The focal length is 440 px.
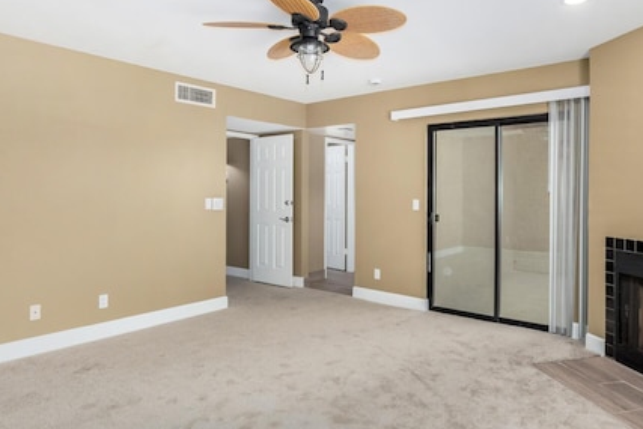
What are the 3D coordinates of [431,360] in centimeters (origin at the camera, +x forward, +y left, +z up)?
(343, -88, -115)

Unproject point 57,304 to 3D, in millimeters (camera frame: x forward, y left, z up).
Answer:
(4015, 2179, -748)

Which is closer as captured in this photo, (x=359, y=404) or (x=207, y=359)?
(x=359, y=404)

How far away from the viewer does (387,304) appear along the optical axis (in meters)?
5.22

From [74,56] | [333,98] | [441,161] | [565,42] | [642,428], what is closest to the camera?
[642,428]

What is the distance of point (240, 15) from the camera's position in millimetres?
3033

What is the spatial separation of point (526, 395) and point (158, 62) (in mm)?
4141

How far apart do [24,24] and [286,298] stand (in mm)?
3659

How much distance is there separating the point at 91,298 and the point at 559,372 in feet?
13.0

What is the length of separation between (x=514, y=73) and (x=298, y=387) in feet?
11.3

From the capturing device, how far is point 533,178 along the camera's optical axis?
160 inches

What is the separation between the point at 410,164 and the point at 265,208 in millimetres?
2327

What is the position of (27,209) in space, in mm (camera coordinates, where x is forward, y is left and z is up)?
(3835, 2326, 47)

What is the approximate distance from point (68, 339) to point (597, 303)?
4.47m

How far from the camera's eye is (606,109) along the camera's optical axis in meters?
3.28

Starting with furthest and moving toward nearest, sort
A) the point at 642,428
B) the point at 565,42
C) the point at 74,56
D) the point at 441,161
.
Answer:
the point at 441,161 > the point at 74,56 > the point at 565,42 > the point at 642,428

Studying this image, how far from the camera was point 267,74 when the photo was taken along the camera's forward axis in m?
4.56

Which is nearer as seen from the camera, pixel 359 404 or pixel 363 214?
pixel 359 404

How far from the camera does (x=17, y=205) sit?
3780 millimetres

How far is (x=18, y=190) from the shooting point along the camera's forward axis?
378 centimetres

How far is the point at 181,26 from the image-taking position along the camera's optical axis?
3.30 m

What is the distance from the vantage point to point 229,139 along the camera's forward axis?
6990 mm

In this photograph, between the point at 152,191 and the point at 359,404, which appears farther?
the point at 152,191
